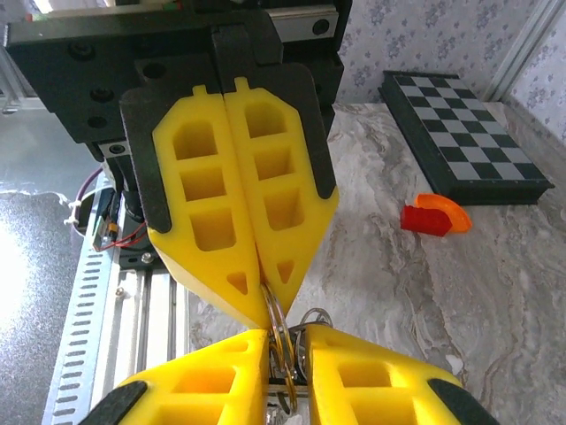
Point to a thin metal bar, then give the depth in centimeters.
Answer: <292, 388>, 8.8 cm
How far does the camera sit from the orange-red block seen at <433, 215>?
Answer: Estimated at 50.3 cm.
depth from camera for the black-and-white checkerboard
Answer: It's roughly 60.6 cm from the lens.
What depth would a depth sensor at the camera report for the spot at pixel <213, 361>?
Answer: About 7.2 cm from the camera.
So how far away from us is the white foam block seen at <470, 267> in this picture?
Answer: I don't see a white foam block.
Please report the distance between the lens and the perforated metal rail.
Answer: Somewhere near 39.3 cm.
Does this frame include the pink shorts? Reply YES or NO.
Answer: NO
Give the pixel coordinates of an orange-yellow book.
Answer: There isn't an orange-yellow book in this view.
